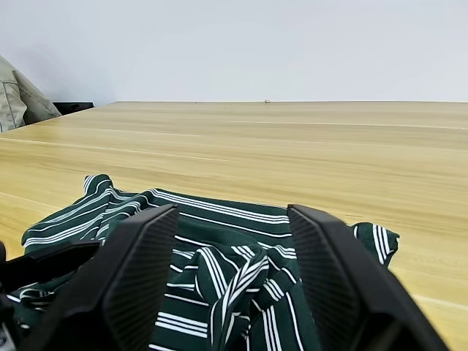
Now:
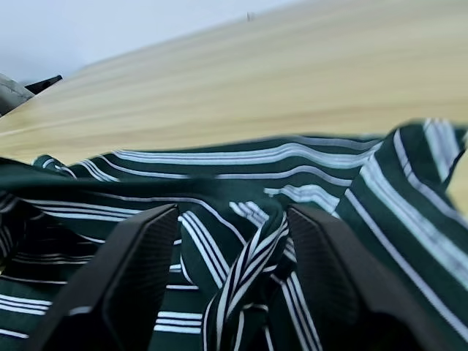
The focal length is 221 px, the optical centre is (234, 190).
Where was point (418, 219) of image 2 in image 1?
hidden
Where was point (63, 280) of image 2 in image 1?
hidden
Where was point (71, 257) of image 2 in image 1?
hidden
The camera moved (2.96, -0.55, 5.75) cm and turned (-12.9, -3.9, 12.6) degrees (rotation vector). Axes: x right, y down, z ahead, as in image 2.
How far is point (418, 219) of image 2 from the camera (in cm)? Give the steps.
Match in image 1: hidden, so can't triangulate
Depth by eye ≈ 11.1 cm
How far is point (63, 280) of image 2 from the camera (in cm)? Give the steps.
Match in image 1: hidden, so can't triangulate
Depth by eye ≈ 16.2 cm
